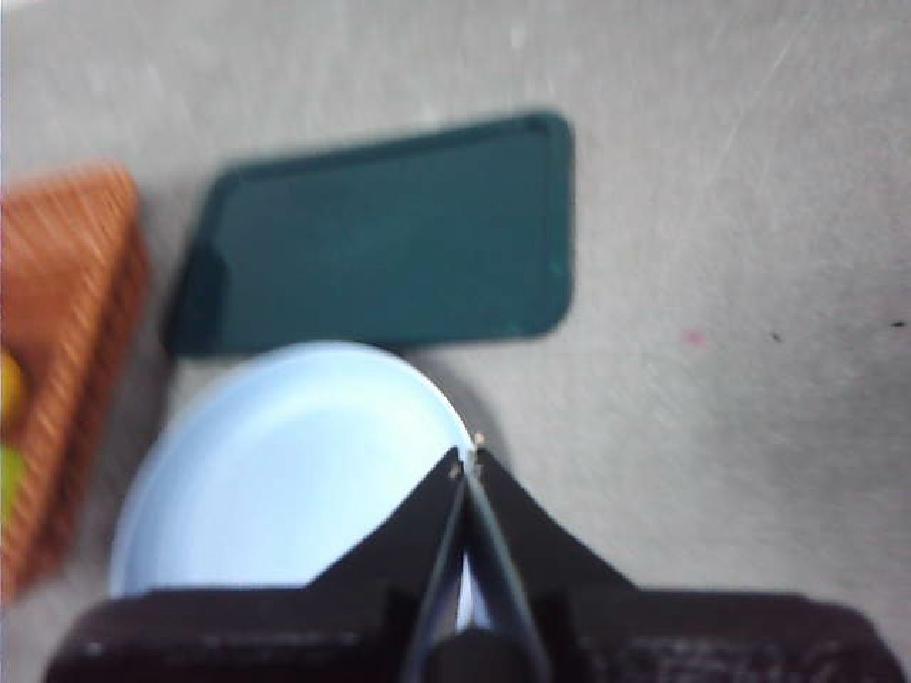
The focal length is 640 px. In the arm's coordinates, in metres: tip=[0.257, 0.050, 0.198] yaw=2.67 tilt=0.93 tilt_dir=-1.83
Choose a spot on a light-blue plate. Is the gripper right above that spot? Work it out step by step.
Light-blue plate: at (292, 461)
Where the gripper would land: (572, 601)
Error right in the picture ≈ -0.150 m
Error up in the picture ≈ 0.076 m
Picture right, in the arm's axes = (cos(yaw), sin(yaw)) = (cos(2.67), sin(2.67)) = (-0.891, 0.454)
Picture up, in the arm's axes = (-sin(yaw), cos(yaw)) = (-0.454, -0.891)
Move = error right × picture right + error up × picture up = -0.150 × (-0.891, 0.454) + 0.076 × (-0.454, -0.891) = (0.099, -0.136) m
Target = tip + move = (0.257, 0.050) + (0.099, -0.136) = (0.356, -0.086) m
Length of the move = √(0.099² + (-0.136)²) = 0.168 m
Lined up (within 0.02 m)? 0.168 ≥ 0.02, so no
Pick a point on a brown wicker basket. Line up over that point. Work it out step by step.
Brown wicker basket: at (74, 255)
Where the gripper would land: (572, 601)
Error right in the picture ≈ -0.340 m
Error up in the picture ≈ 0.241 m
Picture right, in the arm's axes = (cos(yaw), sin(yaw)) = (cos(2.67), sin(2.67)) = (-0.891, 0.454)
Picture up, in the arm's axes = (-sin(yaw), cos(yaw)) = (-0.454, -0.891)
Move = error right × picture right + error up × picture up = -0.340 × (-0.891, 0.454) + 0.241 × (-0.454, -0.891) = (0.194, -0.369) m
Target = tip + move = (0.257, 0.050) + (0.194, -0.369) = (0.451, -0.319) m
Length of the move = √(0.194² + (-0.369)²) = 0.417 m
Lined up before the move (within 0.02 m)? 0.417 ≥ 0.02, so no
